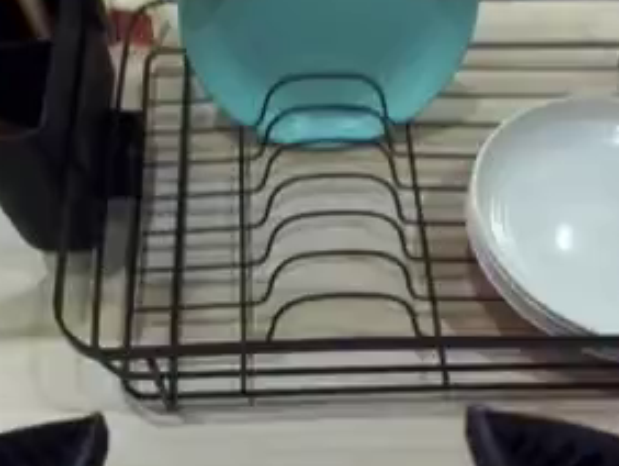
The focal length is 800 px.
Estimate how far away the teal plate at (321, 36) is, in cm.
49.1
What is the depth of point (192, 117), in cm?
54.8
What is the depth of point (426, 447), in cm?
43.5
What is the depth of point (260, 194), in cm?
51.6
